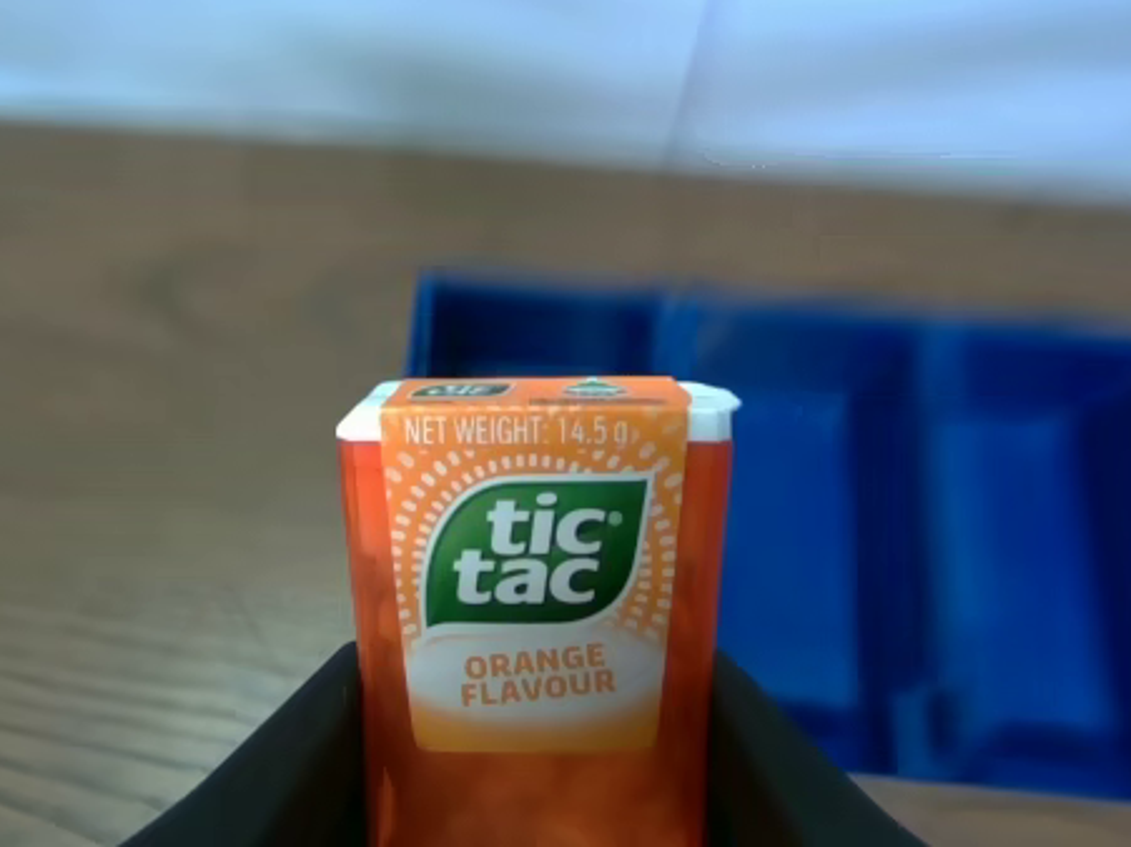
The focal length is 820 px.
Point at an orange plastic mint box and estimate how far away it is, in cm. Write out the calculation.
Pixel: (532, 484)
Edge pixels: (357, 612), (715, 612)
Span in the image = 715 - 357 = 358 px
Real span: about 3.4 cm
Depth = focal length * real span / span in the image = 820 * 3.4 / 358 = 7.8 cm
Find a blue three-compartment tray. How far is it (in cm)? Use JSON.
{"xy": [996, 600], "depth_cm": 35.2}
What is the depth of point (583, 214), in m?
0.429
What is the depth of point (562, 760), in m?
0.078
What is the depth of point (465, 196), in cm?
43.1
